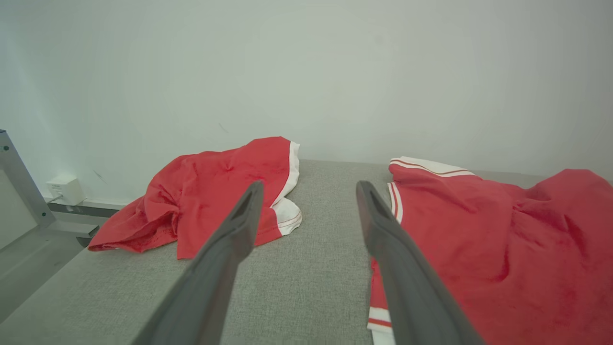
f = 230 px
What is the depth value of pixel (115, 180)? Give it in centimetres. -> approx. 73.2 cm
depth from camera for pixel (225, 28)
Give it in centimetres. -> approx. 53.0 cm
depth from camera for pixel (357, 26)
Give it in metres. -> approx. 0.509 m
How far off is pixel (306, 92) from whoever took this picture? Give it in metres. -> approx. 0.577 m
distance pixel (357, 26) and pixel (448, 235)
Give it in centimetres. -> approx. 48.1 cm
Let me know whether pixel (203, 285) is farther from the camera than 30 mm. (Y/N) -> Y
